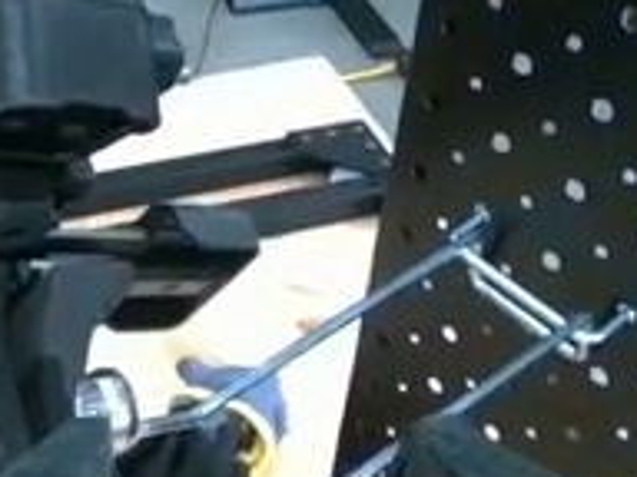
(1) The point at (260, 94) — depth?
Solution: 83 cm
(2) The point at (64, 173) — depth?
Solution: 29 cm
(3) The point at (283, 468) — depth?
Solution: 57 cm
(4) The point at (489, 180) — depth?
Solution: 32 cm
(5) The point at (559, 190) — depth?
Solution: 30 cm
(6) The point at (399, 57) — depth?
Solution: 244 cm
